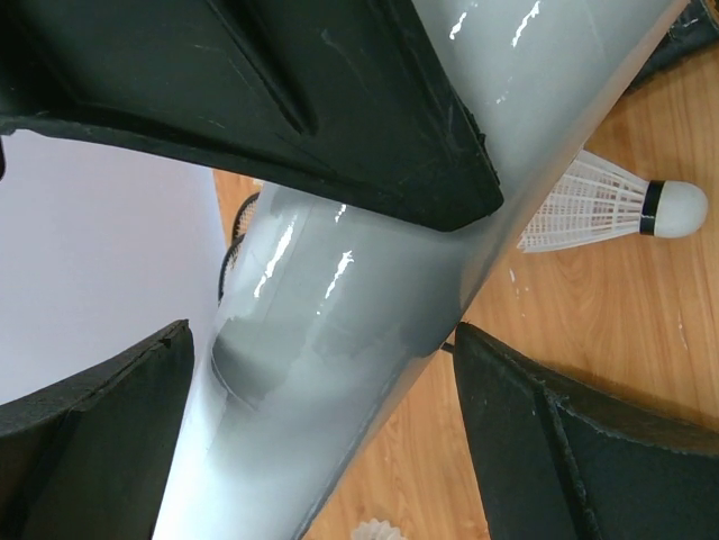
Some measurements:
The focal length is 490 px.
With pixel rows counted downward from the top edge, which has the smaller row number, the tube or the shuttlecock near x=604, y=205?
the shuttlecock
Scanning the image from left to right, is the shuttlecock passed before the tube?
no
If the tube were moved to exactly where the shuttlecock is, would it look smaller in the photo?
yes
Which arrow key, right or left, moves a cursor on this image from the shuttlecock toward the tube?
left
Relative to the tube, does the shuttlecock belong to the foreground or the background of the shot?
the background
